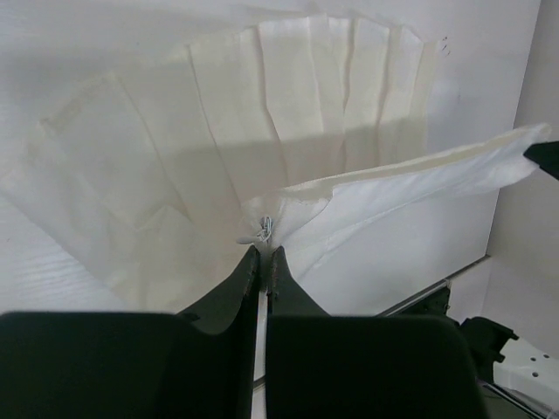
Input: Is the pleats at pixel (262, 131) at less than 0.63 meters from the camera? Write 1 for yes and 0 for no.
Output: 1
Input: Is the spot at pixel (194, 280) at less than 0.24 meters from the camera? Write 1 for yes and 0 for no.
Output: 0
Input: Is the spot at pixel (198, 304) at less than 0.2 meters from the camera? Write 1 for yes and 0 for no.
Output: 1
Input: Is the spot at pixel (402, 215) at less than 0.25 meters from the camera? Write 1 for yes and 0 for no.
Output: 0
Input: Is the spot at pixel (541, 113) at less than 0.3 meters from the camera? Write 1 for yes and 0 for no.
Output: 0
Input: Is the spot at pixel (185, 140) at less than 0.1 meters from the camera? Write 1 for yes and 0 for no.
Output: 0
